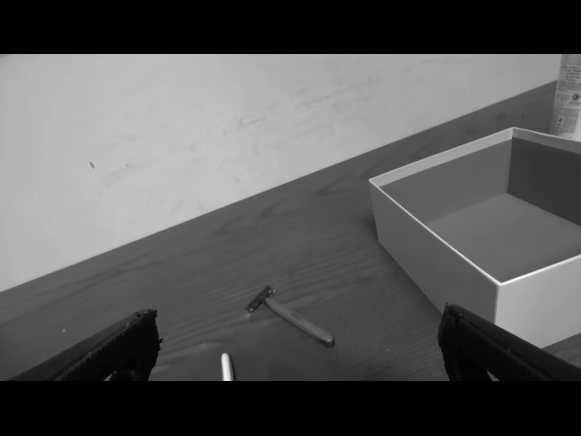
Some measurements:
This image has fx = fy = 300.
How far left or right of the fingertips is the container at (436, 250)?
Right: 120 mm
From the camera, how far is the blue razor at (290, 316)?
Roughly 308 mm
